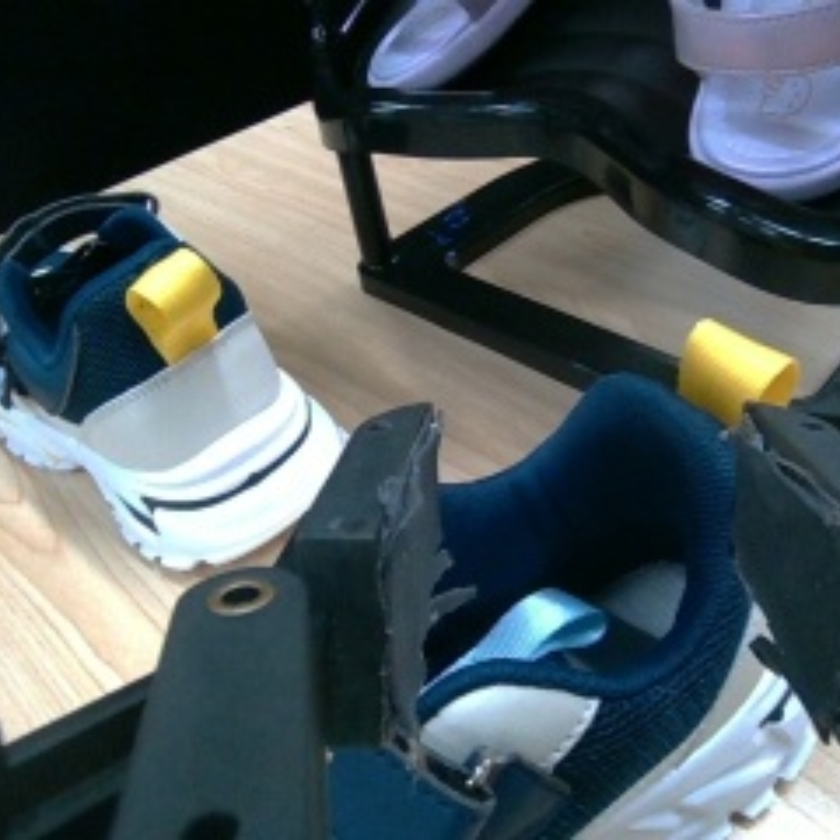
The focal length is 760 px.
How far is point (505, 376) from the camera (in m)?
0.329
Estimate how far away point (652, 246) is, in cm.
39.4
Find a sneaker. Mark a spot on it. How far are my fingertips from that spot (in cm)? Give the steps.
Where the fingertips would meet: pixel (583, 477), depth ≈ 11.2 cm
Sneaker: pixel (141, 393), depth ≈ 23.5 cm
Ahead = object depth − fingertip depth = 23.5 − 11.2 = 12.3 cm
Right of the fingertips ≈ -12.7 cm
Down from the fingertips ≈ -1.7 cm
Total distance = √(ahead² + right² + down²) = √(12.3² + (-12.7)² + (-1.7)²) = 17.8 cm
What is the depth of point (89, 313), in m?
0.223
